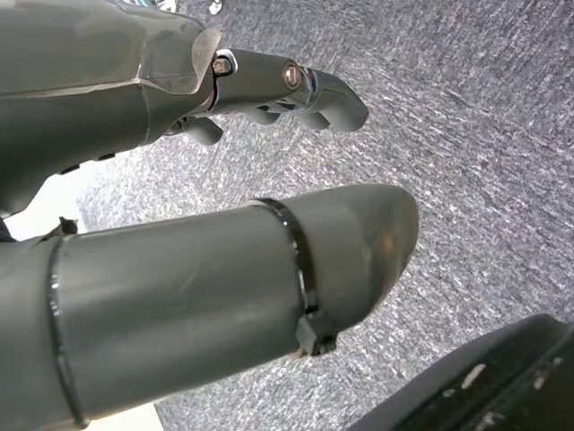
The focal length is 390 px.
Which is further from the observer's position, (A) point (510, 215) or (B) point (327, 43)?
(B) point (327, 43)

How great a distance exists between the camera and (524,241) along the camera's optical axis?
521mm

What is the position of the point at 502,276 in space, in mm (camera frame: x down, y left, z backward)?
(82, -292, -535)

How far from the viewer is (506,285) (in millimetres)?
531

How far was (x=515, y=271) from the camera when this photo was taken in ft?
1.72

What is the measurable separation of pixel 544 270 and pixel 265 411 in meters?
0.60

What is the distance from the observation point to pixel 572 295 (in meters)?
0.48

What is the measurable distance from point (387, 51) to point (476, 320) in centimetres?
45.2

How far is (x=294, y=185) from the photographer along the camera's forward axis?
2.608ft

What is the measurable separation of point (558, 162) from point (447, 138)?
0.474 ft

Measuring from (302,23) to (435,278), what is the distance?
0.56 metres

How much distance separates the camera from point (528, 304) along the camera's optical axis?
1.681ft

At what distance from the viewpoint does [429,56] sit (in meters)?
0.62

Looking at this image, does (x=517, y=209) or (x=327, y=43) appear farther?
(x=327, y=43)

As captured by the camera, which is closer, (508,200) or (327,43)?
(508,200)

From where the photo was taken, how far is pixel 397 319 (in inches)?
24.85

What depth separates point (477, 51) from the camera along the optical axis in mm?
572

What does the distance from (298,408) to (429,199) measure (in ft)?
1.55

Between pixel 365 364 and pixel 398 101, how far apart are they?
0.45 metres

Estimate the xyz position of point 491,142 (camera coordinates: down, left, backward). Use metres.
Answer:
(-0.102, -0.286, -0.554)

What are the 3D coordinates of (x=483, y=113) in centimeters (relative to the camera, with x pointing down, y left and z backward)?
(-14.5, -27.9, -56.1)
